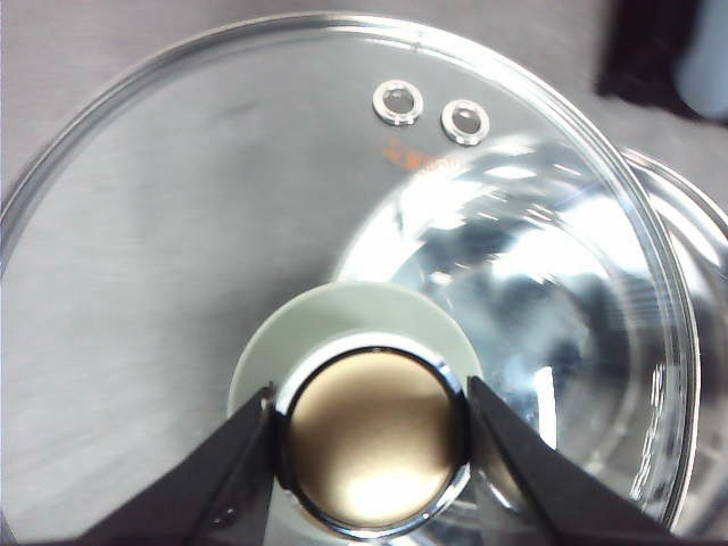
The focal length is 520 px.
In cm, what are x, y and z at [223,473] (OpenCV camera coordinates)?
(-2.3, 2.9, 7.6)

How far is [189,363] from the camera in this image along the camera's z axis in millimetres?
365

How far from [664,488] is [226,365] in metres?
0.28

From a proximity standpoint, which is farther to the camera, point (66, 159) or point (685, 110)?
point (685, 110)

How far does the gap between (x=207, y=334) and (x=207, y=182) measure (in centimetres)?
11.1

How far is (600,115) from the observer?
1.365ft

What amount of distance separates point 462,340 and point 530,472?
0.185ft

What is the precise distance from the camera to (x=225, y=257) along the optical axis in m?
0.38

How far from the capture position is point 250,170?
383mm

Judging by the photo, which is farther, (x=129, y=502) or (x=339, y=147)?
(x=339, y=147)

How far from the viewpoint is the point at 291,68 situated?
1.293ft

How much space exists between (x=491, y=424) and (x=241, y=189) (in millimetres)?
329

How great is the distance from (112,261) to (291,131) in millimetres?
159

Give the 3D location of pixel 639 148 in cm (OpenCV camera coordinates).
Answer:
(20.9, -9.9, 41.6)

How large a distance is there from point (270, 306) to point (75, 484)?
17.4 centimetres

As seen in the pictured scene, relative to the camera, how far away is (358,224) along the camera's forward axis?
38.7 centimetres

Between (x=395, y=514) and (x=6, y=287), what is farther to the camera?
(x=6, y=287)

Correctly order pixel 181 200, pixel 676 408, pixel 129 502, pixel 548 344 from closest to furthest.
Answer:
pixel 129 502 → pixel 676 408 → pixel 548 344 → pixel 181 200

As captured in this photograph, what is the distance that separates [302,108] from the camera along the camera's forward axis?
39.2cm

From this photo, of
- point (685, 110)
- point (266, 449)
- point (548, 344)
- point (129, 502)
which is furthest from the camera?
point (685, 110)

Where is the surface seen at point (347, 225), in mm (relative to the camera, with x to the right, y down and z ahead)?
(-23, -35, 386)

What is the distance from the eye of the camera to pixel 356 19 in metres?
0.19

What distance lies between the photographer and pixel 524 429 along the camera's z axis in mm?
87
